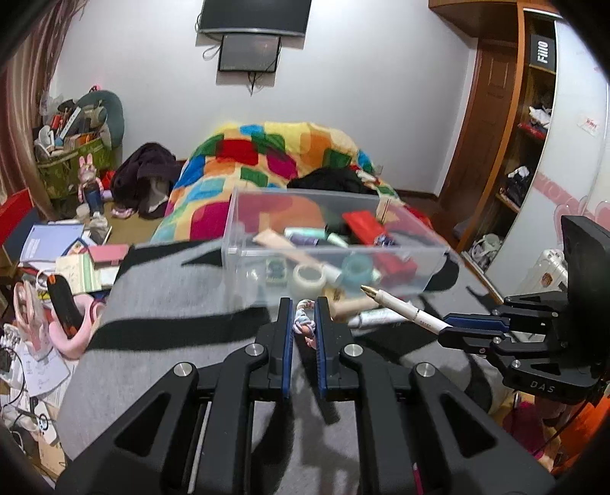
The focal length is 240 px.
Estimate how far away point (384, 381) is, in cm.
6.2
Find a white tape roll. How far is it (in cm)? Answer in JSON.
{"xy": [308, 281], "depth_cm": 22.6}
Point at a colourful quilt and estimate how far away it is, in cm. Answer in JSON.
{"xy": [246, 157], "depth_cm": 77.6}
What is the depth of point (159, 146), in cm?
83.7
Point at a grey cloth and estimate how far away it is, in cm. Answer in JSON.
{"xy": [166, 291], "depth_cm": 22.0}
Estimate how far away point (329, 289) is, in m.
0.230
